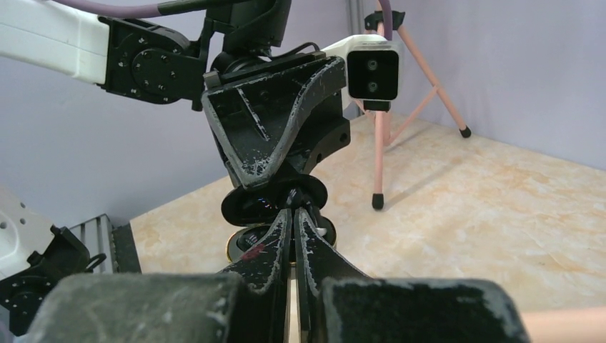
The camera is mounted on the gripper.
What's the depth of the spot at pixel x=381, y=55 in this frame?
23.2 cm
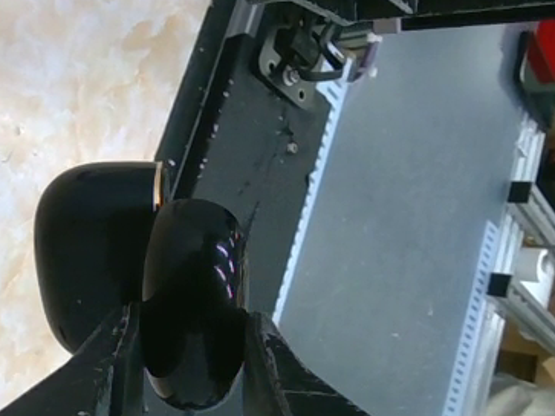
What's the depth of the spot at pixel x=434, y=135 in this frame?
71.3 cm
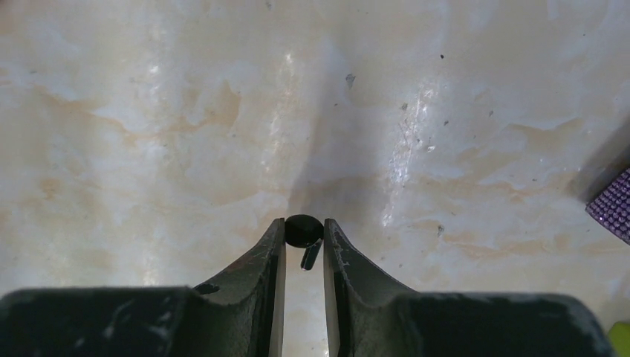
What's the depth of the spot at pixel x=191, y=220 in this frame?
17.1 cm
